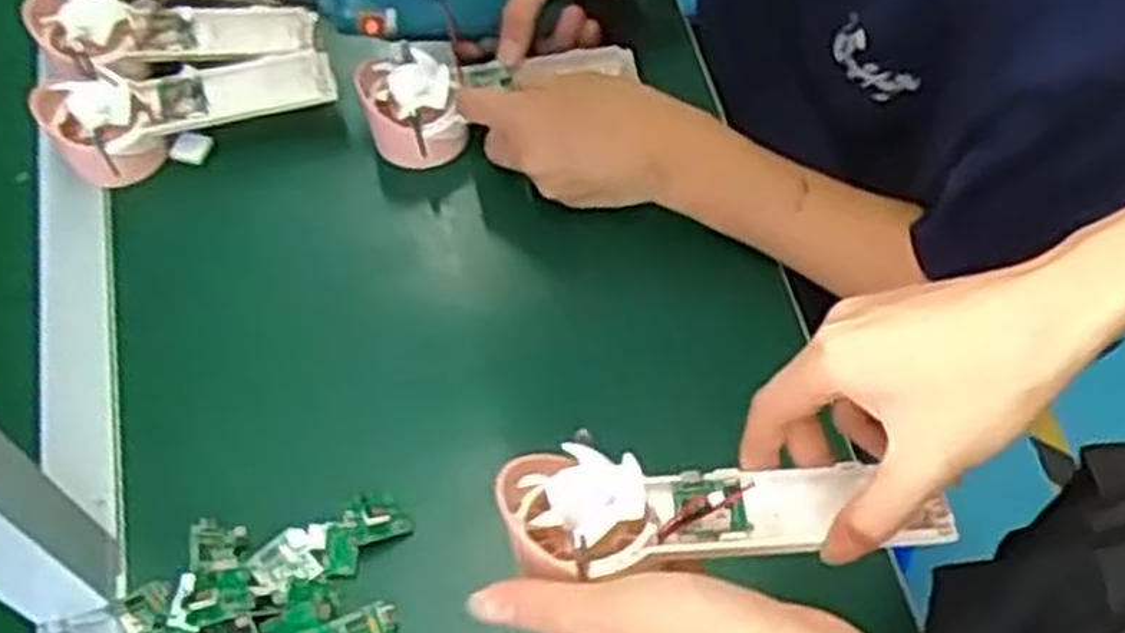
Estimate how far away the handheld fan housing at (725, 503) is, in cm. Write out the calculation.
Edge pixels: (497, 509), (951, 509)
Real size: about 18.0 cm
Apparent size = 951 - 497 = 454 px
Focal length: about 1120 px
Distance = focal length * real size / apparent size = 1120 * 18.0 / 454 = 44.4 cm
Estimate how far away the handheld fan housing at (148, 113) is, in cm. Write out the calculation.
Edge pixels: (40, 131), (337, 86)
Real size: about 19.2 cm
Apparent size = sqrt((337 - 40)^2 + (131 - 86)^2) = 300 px
Distance = focal length * real size / apparent size = 1120 * 19.2 / 300 = 71.7 cm
